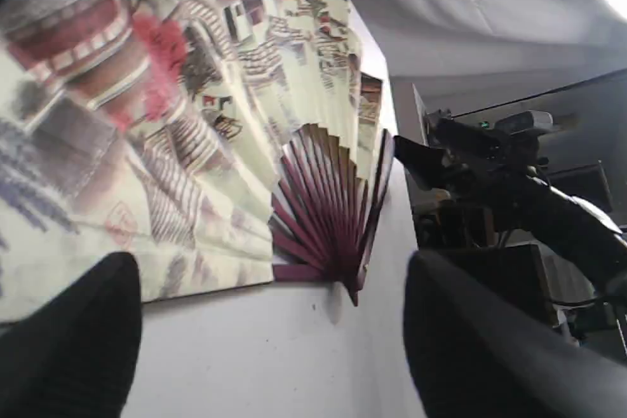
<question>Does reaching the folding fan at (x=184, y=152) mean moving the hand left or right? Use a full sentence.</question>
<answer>For alignment with the folding fan at (x=184, y=152), the direction of travel is left.</answer>
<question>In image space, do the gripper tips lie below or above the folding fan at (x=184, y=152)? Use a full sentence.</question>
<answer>In the picture, the gripper tips are below the folding fan at (x=184, y=152).</answer>
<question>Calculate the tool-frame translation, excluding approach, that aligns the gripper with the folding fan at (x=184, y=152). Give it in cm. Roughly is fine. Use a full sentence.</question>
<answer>In the gripper frame, pointing the fingers straight at the folding fan at (x=184, y=152) calls for a shift of 4 cm left and 2 cm down.</answer>
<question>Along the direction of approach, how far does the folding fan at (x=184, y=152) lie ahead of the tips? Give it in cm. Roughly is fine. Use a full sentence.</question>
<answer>Along the tool axis, the folding fan at (x=184, y=152) sits beyond the tool tip by 15 cm.</answer>
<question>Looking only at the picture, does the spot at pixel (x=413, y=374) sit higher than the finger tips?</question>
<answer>No.</answer>
